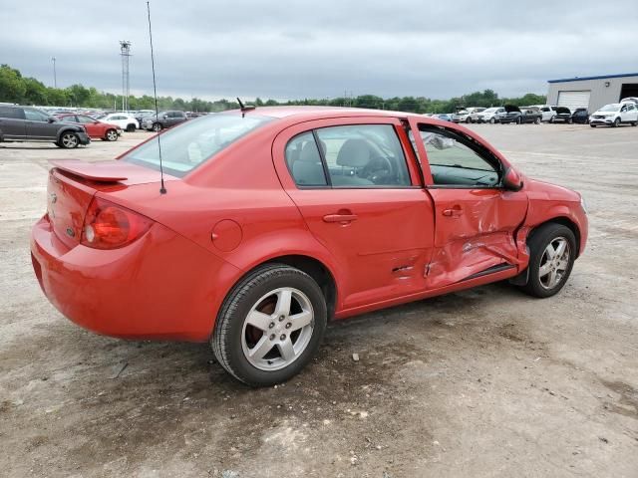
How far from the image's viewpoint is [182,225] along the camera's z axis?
2.55 metres

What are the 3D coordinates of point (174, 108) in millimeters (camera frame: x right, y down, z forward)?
(-1178, -1072, 4254)

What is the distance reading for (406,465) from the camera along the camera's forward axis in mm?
2377

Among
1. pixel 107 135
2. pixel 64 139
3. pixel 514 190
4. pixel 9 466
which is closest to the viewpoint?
pixel 9 466

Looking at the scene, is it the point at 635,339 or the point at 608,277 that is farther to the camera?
the point at 608,277

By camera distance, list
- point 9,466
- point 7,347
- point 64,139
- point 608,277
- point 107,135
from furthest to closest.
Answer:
point 107,135, point 64,139, point 608,277, point 7,347, point 9,466

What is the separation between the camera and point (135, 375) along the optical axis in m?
3.11

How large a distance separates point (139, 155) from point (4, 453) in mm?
1974

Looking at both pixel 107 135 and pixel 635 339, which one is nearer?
pixel 635 339

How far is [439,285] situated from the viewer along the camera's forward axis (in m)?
3.71

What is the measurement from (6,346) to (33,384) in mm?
655

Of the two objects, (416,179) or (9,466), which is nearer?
(9,466)

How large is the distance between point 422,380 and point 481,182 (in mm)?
1718

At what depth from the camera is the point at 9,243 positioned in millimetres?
5969

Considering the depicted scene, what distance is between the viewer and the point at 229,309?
2.72 m

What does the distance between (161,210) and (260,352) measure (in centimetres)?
96

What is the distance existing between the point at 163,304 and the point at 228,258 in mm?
392

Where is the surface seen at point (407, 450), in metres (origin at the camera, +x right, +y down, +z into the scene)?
(0.42, 1.01, 2.48)

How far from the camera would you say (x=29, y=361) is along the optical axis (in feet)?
10.7

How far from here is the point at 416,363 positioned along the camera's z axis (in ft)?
10.9

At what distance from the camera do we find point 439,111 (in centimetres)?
6106

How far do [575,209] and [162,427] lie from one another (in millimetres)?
3814

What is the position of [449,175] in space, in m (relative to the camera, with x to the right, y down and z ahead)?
(1.00, -0.49, 4.01)
